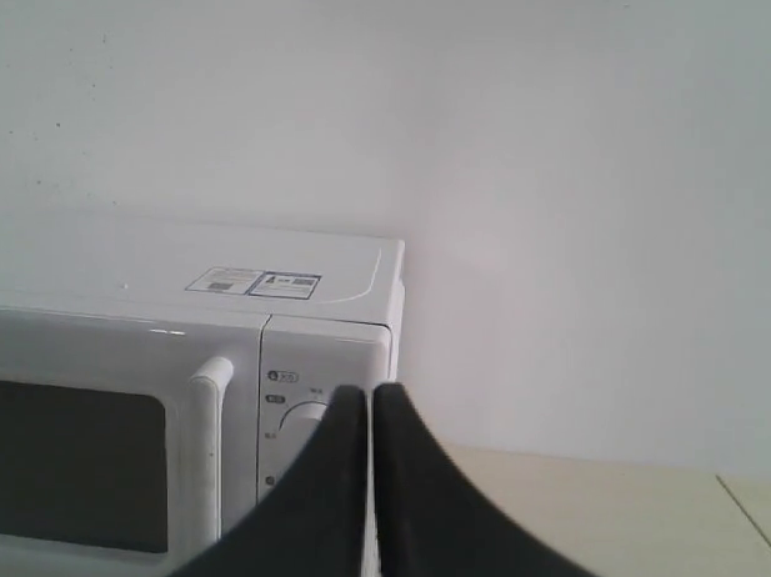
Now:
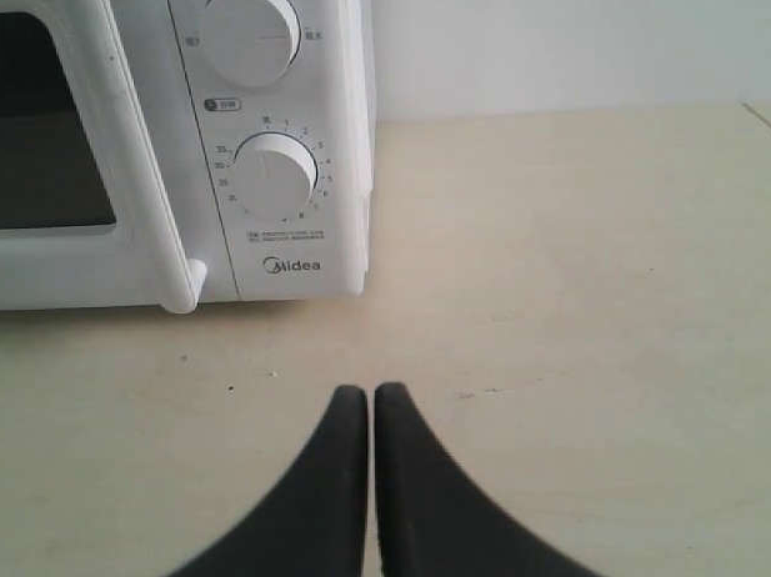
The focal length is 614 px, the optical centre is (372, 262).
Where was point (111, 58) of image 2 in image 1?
[211, 454]
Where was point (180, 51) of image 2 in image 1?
[258, 441]
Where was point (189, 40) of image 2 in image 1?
[267, 434]
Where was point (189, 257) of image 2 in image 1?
out of view
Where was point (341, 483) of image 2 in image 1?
on the gripper
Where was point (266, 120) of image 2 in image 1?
hidden
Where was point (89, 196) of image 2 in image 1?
[151, 528]
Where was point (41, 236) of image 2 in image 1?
[100, 555]
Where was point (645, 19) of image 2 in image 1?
[626, 394]
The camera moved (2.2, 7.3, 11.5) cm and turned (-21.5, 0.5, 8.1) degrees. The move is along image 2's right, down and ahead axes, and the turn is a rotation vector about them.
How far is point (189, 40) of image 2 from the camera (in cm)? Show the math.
Same point in image 1: (267, 434)
Lens distortion: small
Without the rotation = (267, 434) rotated by (21.5, -0.5, -8.1) degrees = (274, 213)
Parallax in y = 213 - 40 = 173 px
Pixels from centre = 213 - 262 = -49 px
Depth = (focal length * move down - pixels from centre * move ahead) / parallax = (614 * 7.3 - (-49) * 11.5) / 173 = (4482.2 - (-563.5)) / 173 = 5045.7 / 173 = 29.2 cm
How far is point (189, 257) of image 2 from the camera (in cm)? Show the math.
Same point in image 1: out of view, so can't triangulate
Estimated depth ≈ 37.6 cm
